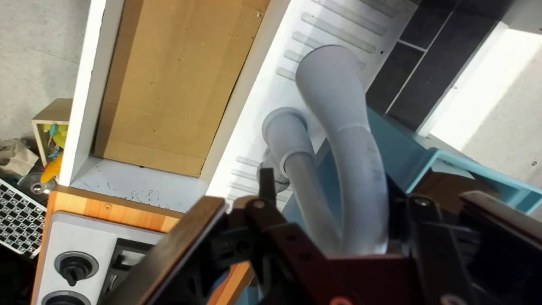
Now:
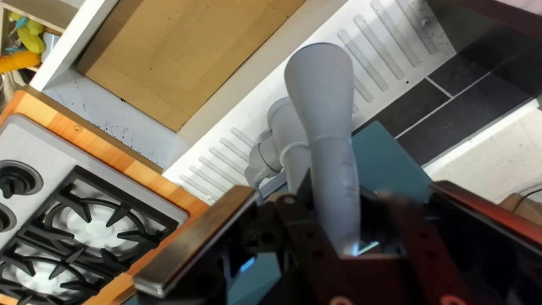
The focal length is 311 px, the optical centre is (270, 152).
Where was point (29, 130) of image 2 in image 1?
[70, 222]
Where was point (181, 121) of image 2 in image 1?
[199, 165]
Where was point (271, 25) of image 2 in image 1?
[241, 51]
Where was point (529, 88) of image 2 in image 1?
[490, 13]
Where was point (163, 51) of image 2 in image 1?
[158, 112]
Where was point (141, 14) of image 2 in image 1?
[127, 89]
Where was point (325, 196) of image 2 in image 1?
on the gripper
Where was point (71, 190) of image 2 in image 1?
[122, 262]
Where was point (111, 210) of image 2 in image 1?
hidden
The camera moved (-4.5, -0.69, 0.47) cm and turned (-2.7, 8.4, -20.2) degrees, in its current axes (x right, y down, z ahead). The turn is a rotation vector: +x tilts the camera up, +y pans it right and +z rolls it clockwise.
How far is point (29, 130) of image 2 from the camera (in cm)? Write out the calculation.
Match in image 1: (70, 222)
Lens distortion: small
Corrected for the turn = (70, 222) rotated by (2.7, -8.4, 20.2) degrees = (-11, 124)
Shift in x = -11 - 29 = -40 px
Pixels from centre = -11 - 270 = -281 px
Depth = (focal length * move right - pixels from centre * move ahead) / shift = (311 * (-4.5) - (-281) * 0.47) / (-40) = (-1399.5 - (-132.07)) / (-40) = -1267.43 / (-40) = 31.7 cm
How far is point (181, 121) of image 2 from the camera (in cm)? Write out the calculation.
Match in image 1: (199, 165)
Lens distortion: small
Corrected for the turn = (199, 165) rotated by (2.7, -8.4, 20.2) degrees = (152, 116)
Shift in x = 152 - 181 = -29 px
Pixels from centre = 152 - 270 = -118 px
Depth = (focal length * move right - pixels from centre * move ahead) / shift = (311 * (-4.5) - (-118) * 0.47) / (-29) = (-1399.5 - (-55.46)) / (-29) = -1344.04 / (-29) = 46.3 cm
